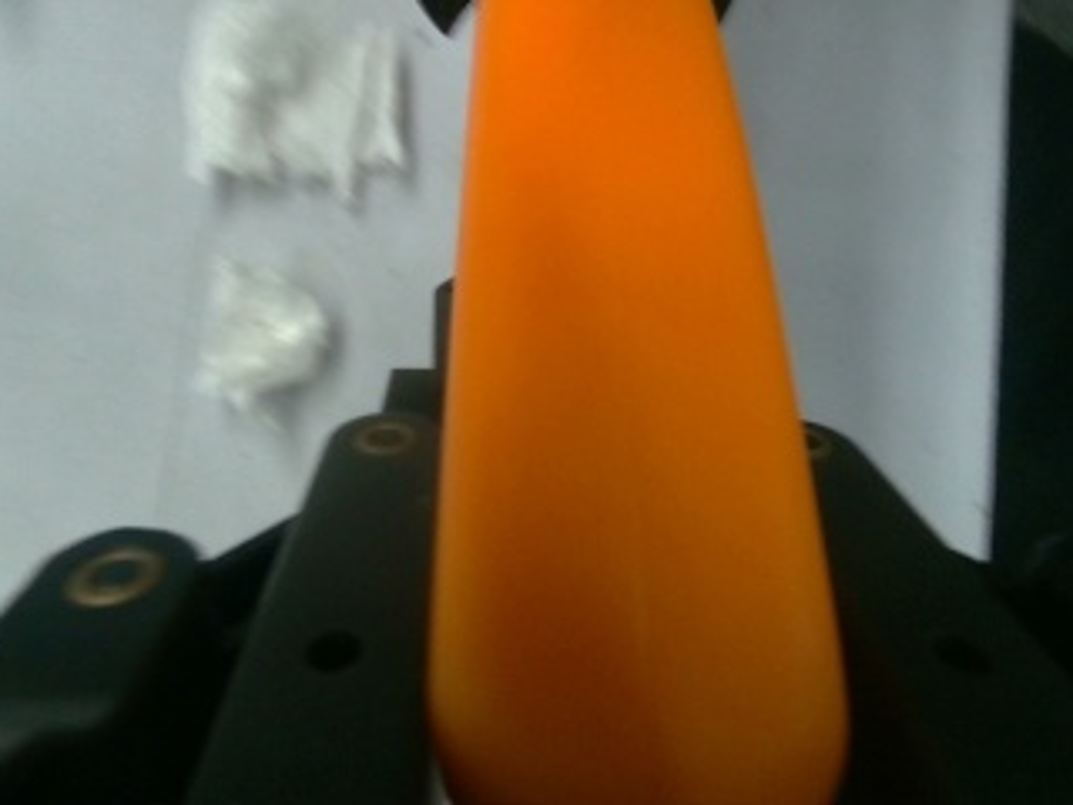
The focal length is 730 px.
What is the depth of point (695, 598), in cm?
6.3
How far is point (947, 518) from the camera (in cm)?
18.0
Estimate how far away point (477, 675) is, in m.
0.060
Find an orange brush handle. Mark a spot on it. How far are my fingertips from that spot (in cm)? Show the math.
Where the fingertips would meet: at (535, 371), depth ≈ 10.8 cm
Orange brush handle: at (638, 685), depth ≈ 6.0 cm
Ahead = object depth - fingertip depth = 6.0 - 10.8 = -4.8 cm
Right of the fingertips ≈ 0.6 cm
Down from the fingertips ≈ 2.8 cm
Total distance = √(ahead² + right² + down²) = √((-4.8)² + 0.6² + 2.8²) = 5.6 cm
